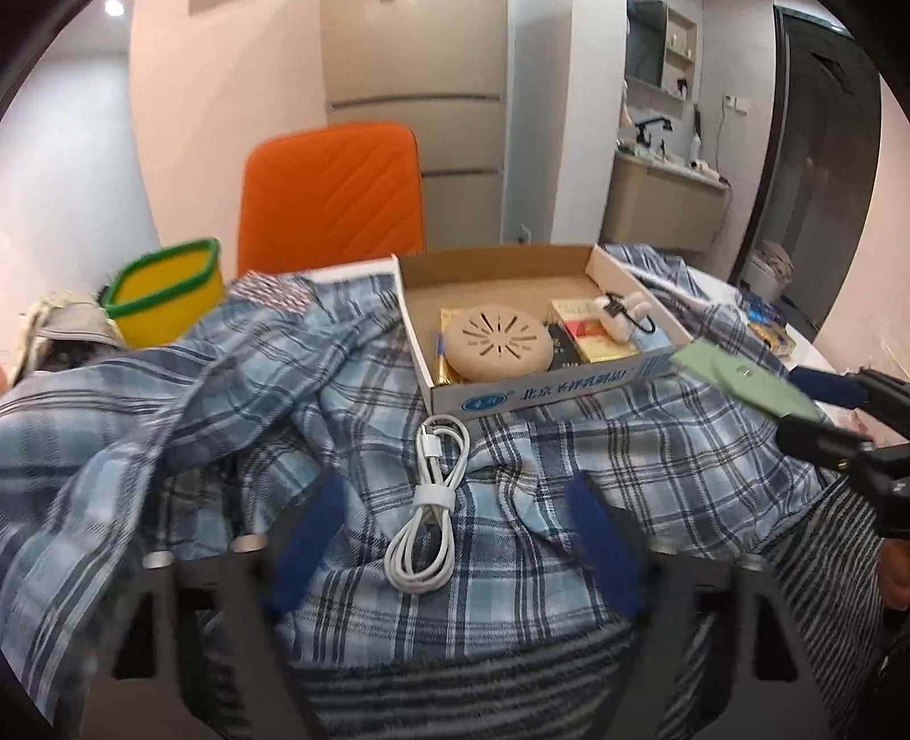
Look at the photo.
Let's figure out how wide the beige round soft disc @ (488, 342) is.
7.9 cm
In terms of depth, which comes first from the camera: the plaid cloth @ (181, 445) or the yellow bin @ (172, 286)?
the plaid cloth
